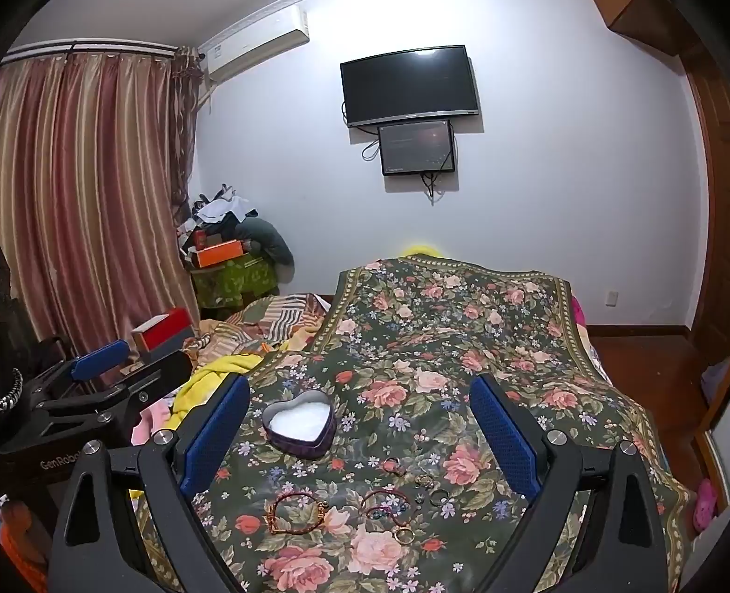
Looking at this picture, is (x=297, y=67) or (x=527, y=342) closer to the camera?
(x=527, y=342)

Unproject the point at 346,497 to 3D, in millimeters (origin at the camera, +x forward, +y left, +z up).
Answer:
(258, 18, -219)

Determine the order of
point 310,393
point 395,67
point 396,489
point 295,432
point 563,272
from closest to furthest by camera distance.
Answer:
1. point 396,489
2. point 295,432
3. point 310,393
4. point 395,67
5. point 563,272

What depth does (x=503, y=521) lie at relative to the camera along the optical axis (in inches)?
6.94

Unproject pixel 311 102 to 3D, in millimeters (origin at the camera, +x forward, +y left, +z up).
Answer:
(1468, 323, 1207)

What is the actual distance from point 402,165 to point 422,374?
1261mm

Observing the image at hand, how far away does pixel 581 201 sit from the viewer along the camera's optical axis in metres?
1.179

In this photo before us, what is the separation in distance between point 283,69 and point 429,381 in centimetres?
203.7

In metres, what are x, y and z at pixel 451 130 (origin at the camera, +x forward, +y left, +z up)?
(1.253, -0.448, 0.852)

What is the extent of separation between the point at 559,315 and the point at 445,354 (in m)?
0.457

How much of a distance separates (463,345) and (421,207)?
113.8cm

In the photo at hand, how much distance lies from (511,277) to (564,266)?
0.846 meters

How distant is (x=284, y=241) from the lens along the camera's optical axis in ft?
6.099

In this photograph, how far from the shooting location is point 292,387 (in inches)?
17.33

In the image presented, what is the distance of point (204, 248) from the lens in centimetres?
152.7

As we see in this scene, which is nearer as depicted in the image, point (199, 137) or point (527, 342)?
point (527, 342)

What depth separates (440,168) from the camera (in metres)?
1.334

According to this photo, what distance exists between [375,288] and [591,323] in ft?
4.960

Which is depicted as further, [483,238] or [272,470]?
[483,238]

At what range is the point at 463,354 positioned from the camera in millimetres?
522

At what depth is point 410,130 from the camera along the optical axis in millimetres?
1308

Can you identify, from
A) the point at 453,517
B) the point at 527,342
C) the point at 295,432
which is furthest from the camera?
the point at 527,342

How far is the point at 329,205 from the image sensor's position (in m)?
1.682
